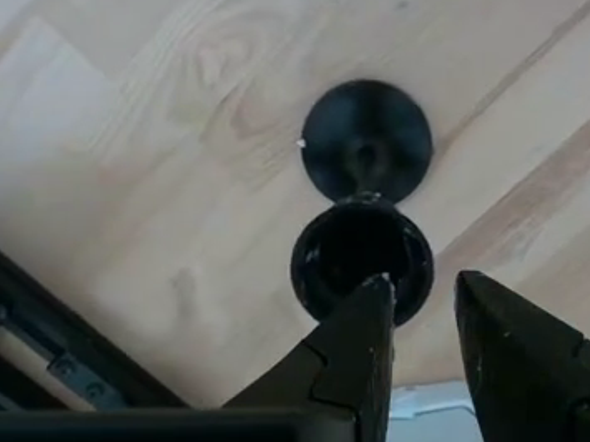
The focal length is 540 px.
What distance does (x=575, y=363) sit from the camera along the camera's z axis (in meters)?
0.063

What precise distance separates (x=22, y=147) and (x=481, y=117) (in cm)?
24.5

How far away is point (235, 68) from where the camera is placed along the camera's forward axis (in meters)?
0.280

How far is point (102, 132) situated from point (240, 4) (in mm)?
100

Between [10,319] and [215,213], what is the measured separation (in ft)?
0.413

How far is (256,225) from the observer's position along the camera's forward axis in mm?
306

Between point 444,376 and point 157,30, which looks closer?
point 157,30

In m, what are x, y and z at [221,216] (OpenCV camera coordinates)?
(-0.039, -0.003, 0.307)

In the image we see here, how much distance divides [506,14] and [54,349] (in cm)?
30.3

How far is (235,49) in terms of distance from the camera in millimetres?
277

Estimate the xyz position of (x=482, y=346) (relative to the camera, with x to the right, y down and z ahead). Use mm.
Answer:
(30, 20, 84)

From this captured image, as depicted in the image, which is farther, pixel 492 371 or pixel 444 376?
pixel 444 376

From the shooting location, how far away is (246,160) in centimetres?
29.5

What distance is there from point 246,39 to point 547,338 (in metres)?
0.238

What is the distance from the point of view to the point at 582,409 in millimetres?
54

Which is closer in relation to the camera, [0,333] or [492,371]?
[492,371]

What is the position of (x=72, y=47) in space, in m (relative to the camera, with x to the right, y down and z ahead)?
(-0.112, -0.089, 0.287)

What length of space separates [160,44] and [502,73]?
176 mm

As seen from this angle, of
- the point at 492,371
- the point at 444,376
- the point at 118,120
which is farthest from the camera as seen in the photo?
the point at 444,376

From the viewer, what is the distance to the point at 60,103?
11.70 inches

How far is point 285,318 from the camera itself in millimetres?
323

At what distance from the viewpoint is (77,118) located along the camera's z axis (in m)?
0.299

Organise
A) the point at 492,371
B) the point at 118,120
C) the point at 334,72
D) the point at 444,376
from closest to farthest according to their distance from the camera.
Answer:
the point at 492,371
the point at 334,72
the point at 118,120
the point at 444,376
